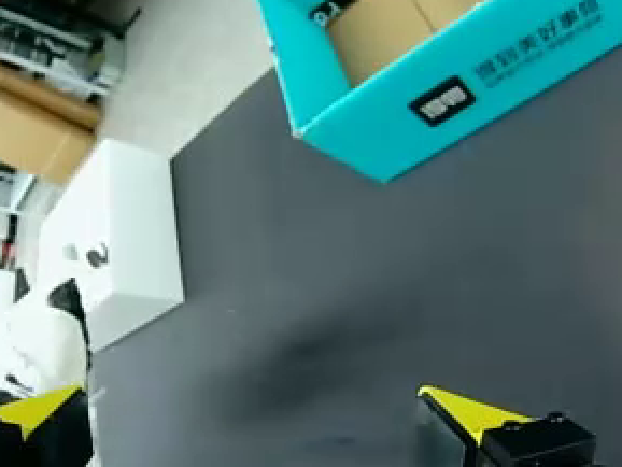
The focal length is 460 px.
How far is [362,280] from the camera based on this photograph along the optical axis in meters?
0.526

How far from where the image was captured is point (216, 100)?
2244 mm

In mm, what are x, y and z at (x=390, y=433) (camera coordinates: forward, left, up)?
(456, -91, -215)

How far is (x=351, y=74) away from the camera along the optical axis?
58.4 centimetres

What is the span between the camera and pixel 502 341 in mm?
404

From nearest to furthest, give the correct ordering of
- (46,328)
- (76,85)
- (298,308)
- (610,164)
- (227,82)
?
(46,328) < (610,164) < (298,308) < (227,82) < (76,85)

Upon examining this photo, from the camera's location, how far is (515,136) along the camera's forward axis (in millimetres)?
434

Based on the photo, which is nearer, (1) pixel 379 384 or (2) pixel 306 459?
(1) pixel 379 384

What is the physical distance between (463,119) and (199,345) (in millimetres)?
513

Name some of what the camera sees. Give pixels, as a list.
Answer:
- teal box [468, 5]

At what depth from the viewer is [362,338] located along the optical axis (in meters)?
0.508

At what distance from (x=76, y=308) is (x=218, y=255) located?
1.177 feet

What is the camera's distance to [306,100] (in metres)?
0.464

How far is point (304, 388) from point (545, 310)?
30.4 centimetres

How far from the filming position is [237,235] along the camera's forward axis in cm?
68.5

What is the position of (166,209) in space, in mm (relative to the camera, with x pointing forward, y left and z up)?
(802, 262, 44)

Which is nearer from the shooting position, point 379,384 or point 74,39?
point 379,384

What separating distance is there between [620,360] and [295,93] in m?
0.406
